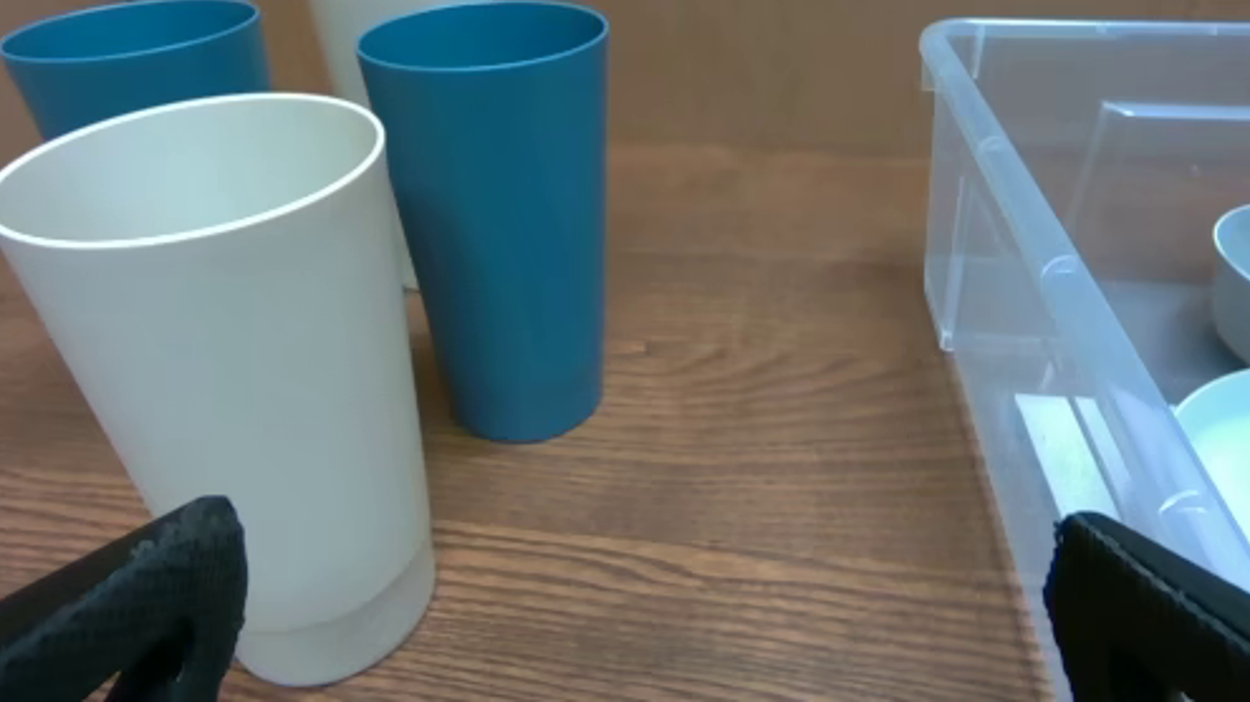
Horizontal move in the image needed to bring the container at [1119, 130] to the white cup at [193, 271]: left.
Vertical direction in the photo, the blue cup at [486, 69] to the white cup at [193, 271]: down.
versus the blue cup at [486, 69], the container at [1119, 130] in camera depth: farther
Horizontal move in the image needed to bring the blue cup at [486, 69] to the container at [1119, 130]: right.
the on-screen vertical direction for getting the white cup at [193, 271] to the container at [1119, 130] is up
